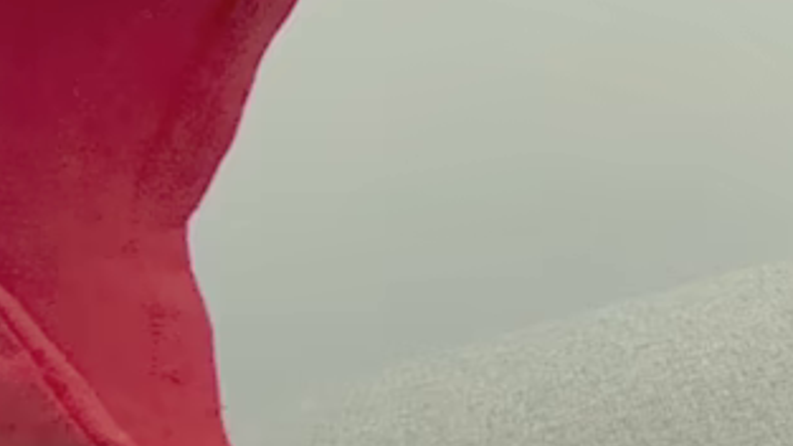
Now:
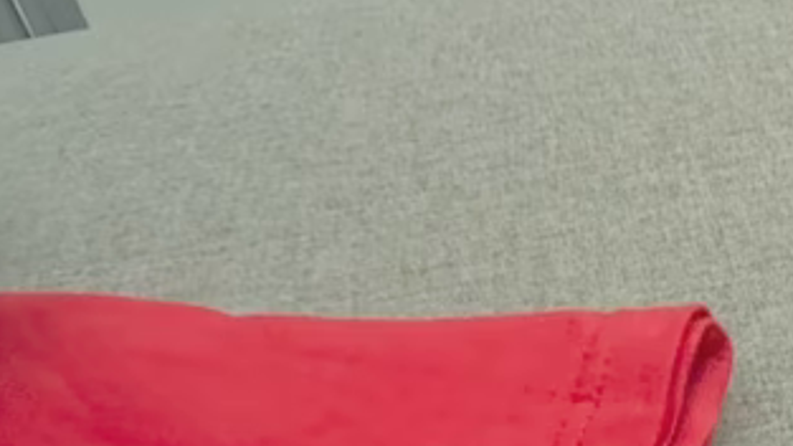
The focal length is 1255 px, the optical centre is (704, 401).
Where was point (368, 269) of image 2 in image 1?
out of view
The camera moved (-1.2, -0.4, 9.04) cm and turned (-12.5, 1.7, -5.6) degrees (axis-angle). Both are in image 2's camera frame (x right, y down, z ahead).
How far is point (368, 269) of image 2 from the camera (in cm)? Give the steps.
Same point in image 1: out of view, so can't triangulate
Depth by eye ≈ 24.8 cm
